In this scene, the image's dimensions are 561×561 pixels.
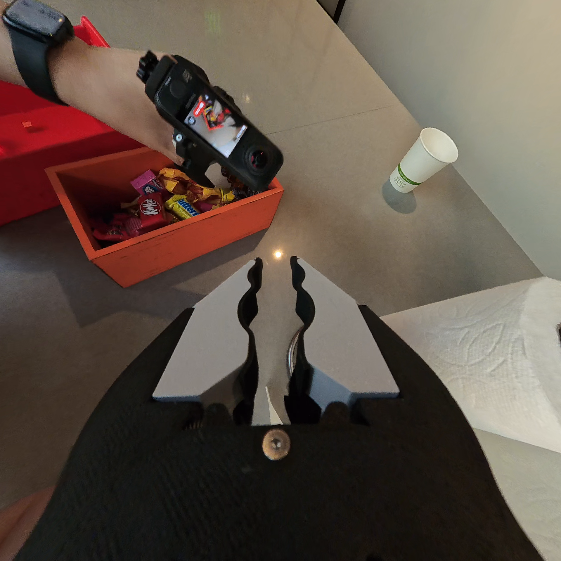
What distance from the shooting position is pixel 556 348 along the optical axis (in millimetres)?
103

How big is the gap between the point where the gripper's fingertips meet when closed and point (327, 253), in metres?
0.31

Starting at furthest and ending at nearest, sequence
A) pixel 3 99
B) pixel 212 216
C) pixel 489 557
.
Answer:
pixel 3 99
pixel 212 216
pixel 489 557

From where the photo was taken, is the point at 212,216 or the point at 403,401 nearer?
the point at 403,401

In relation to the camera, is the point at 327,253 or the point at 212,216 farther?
the point at 327,253

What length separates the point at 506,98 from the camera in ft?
4.77

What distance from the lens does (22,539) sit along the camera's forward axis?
0.23m

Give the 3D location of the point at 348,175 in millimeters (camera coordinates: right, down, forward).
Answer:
(154, -238, 533)

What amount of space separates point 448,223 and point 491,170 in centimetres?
166.8

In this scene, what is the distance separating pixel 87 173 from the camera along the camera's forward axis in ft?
0.94

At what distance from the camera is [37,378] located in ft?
0.92

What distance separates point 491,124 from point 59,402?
2.40 metres

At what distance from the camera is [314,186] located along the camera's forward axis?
19.52 inches

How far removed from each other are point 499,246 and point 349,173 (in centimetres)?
42.3

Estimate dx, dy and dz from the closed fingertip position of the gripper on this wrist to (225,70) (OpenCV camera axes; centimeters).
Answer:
(-12.6, -47.1, 38.8)

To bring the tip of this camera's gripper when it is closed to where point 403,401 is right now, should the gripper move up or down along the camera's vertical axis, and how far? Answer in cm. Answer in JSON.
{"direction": "down", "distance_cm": 4.5}

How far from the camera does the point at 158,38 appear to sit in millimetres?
521

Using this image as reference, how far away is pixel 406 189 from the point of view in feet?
1.80

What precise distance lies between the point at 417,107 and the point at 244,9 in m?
1.79

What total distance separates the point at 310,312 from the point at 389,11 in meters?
2.69

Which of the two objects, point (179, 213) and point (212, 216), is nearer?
point (212, 216)

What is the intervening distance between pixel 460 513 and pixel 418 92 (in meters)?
2.52

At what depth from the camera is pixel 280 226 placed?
0.44 m

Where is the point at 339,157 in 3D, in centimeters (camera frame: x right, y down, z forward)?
(13.8, -28.5, 54.5)

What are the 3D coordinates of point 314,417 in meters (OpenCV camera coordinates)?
(0.047, 0.190, 0.325)

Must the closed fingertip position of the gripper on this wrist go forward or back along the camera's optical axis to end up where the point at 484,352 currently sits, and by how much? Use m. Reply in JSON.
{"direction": "back", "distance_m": 0.037}

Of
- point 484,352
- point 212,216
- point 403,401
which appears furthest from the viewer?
point 212,216
